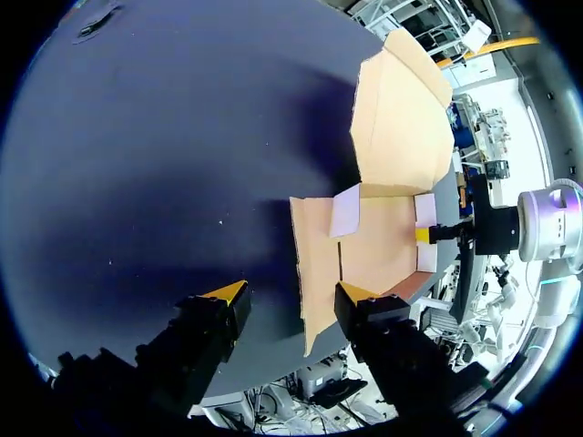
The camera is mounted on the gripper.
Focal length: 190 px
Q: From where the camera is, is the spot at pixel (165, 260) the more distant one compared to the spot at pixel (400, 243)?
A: No.
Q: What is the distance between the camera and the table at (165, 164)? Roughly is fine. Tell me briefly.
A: From the viewpoint of this photo, the table at (165, 164) is 5 inches away.
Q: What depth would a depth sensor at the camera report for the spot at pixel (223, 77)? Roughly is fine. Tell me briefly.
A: The range from the camera to the spot at pixel (223, 77) is 6 inches.
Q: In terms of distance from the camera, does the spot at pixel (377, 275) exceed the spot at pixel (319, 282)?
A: Yes.
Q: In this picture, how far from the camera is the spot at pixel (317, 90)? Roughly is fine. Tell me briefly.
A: The camera sees the spot at pixel (317, 90) at a depth of 8 inches.
